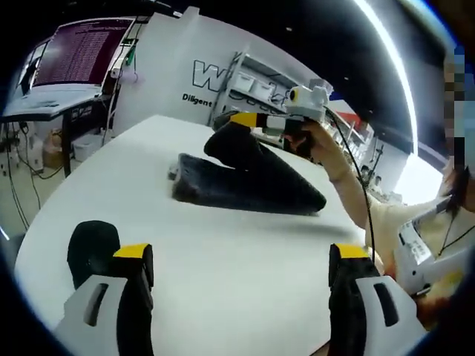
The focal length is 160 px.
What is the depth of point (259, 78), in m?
2.49
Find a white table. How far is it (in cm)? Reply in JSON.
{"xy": [223, 282], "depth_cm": 14.6}
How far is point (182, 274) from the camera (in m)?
0.14
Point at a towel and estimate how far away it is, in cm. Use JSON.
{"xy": [249, 178], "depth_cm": 38.1}
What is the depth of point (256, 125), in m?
0.26
